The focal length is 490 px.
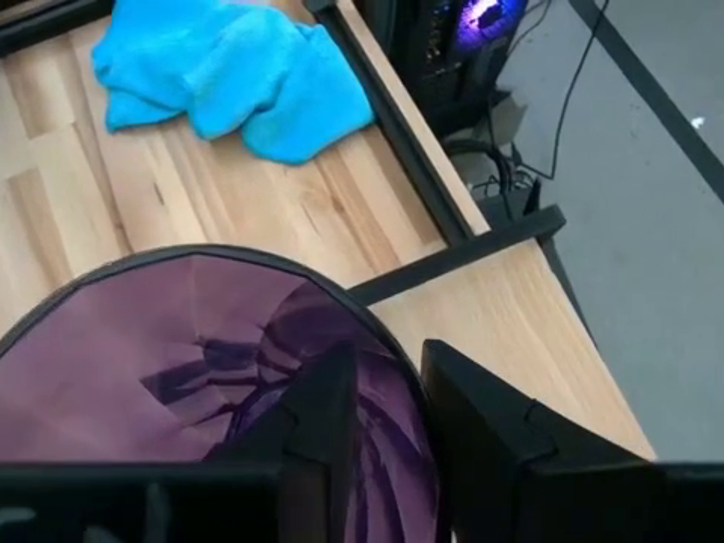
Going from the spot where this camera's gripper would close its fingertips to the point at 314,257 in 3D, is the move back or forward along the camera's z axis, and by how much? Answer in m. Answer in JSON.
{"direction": "forward", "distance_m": 0.307}

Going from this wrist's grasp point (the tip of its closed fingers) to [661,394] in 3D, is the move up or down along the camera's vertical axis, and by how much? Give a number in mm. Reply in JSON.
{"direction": "down", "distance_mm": 264}

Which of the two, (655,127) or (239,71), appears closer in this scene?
(239,71)

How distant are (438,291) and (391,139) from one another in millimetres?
220

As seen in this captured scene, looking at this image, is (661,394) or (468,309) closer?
(468,309)

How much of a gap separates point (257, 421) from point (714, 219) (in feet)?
4.967

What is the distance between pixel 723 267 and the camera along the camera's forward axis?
123.0 cm

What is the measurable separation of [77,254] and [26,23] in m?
0.247

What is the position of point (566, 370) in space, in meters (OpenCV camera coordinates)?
(0.101, 0.049, 0.245)

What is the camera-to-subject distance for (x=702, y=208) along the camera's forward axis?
1.276 meters

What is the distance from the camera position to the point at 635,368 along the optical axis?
1.157 meters

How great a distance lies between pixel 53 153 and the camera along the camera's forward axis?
0.437 metres

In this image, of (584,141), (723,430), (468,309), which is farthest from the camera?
(584,141)

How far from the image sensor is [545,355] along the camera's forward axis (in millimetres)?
247

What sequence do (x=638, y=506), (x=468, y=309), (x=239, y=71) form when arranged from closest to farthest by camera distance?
(x=638, y=506) → (x=468, y=309) → (x=239, y=71)

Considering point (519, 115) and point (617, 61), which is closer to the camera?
point (519, 115)

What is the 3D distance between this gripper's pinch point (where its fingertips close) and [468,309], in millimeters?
151

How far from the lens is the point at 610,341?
117.6 centimetres

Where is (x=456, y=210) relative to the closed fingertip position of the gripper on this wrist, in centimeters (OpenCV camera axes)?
(7.0, -7.0, 30.2)

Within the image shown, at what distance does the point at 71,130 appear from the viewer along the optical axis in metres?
0.444

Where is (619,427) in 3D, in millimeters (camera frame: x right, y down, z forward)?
(123, 75, 237)

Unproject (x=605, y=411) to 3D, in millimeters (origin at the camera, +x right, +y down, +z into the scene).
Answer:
(117, 67, 239)

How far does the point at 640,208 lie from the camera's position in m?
1.273

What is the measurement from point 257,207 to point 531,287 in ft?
0.836

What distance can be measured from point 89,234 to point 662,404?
121.6 cm

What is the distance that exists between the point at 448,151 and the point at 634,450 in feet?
3.358

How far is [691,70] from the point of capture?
4.612ft
